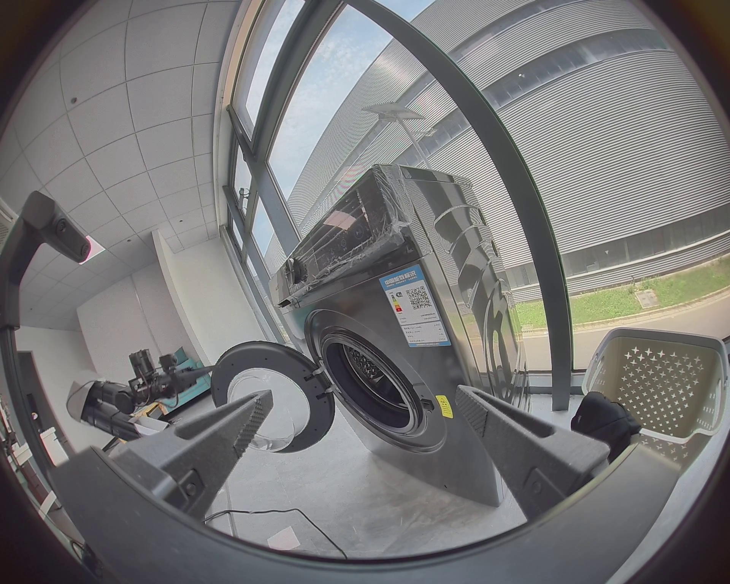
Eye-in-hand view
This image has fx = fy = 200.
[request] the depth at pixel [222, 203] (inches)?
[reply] 118.4 inches
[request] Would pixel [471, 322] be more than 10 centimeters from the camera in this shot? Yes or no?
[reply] Yes
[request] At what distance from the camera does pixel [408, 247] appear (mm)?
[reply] 218 millimeters
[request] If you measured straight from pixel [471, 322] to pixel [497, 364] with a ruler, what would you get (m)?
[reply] 0.131 meters
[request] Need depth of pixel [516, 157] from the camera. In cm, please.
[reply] 33.6 centimeters
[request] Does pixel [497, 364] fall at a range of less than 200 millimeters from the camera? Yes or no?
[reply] No
